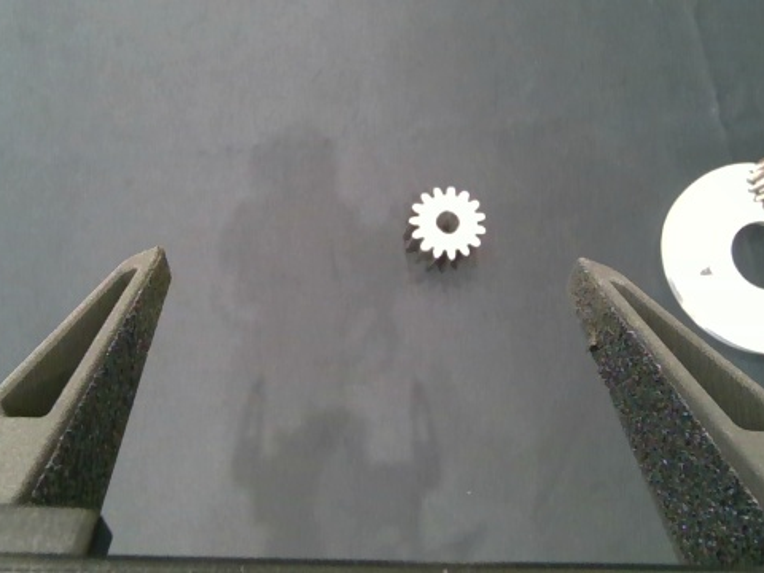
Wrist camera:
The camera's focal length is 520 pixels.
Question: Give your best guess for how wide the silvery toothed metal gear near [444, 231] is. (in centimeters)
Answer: About 4.7cm, judging by the image.

